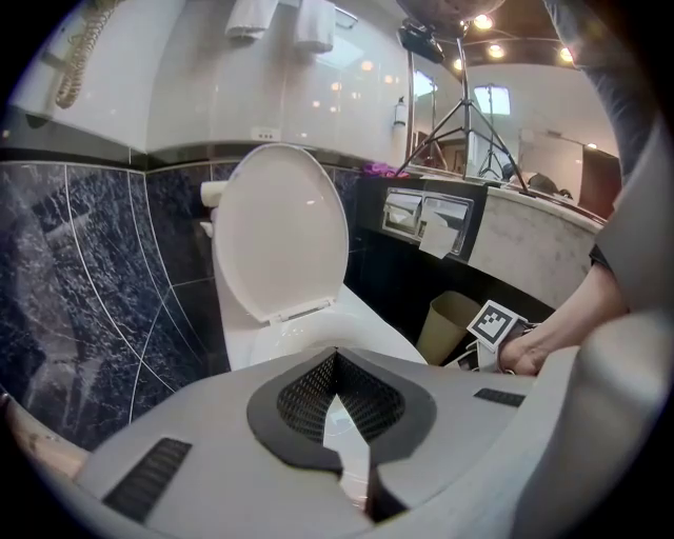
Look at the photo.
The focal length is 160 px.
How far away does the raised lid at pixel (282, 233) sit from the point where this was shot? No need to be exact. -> Estimated at 39 centimetres.
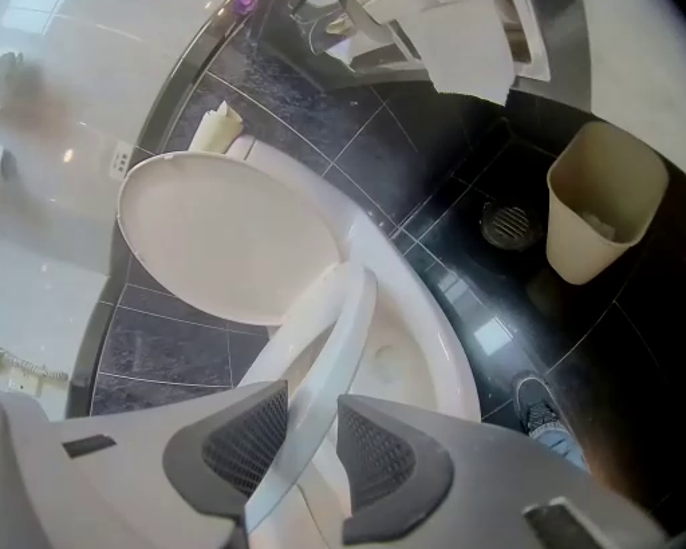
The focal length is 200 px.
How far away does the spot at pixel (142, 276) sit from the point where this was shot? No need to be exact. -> Estimated at 50 centimetres.
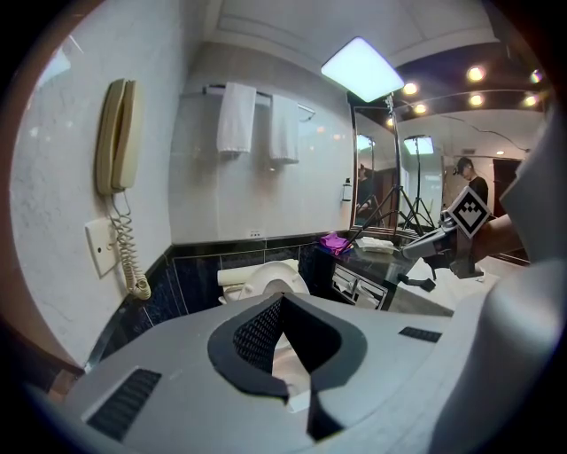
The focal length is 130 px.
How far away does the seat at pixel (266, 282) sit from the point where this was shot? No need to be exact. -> Estimated at 52 centimetres.
